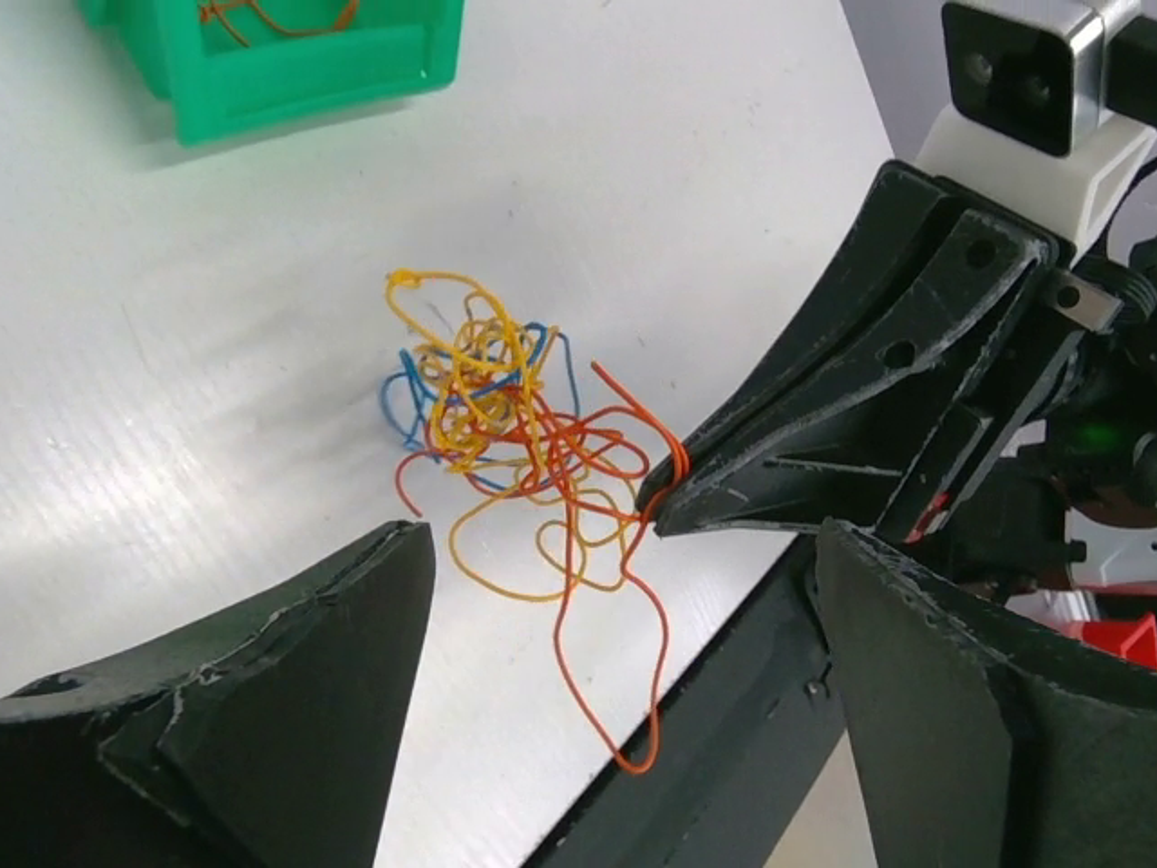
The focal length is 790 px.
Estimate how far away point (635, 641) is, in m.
0.41
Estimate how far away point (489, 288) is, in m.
0.37
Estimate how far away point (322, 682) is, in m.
0.10
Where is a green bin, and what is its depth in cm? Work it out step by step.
Position in the image: (239, 89)
Edges: (141, 72), (454, 72)
Span in the image = 454 - 141 = 313 px
Actual span ~ 11.3 cm
Depth = focal length * actual span / span in the image = 790 * 11.3 / 313 = 28.5 cm
